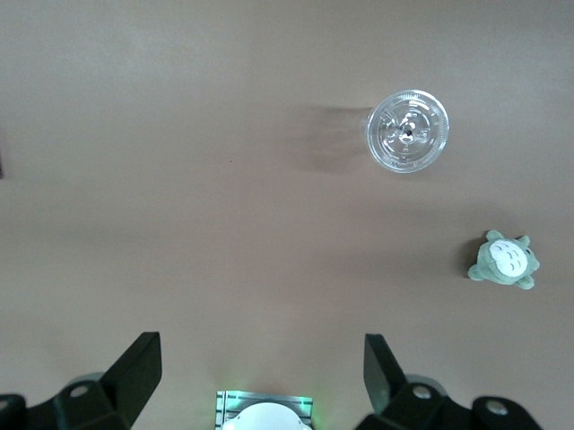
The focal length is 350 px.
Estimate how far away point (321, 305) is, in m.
0.651
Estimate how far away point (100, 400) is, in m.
0.104
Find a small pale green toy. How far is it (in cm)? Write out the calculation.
Location: (507, 262)
Opposite edges: (478, 254), (539, 265)
Size in pixels = sqrt((539 - 478)^2 + (265 - 254)^2) = 62 px
True size: about 10.6 cm
Distance from the camera = focal length * true size / size in pixels = 350 * 10.6 / 62 = 59.8 cm
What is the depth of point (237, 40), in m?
0.517
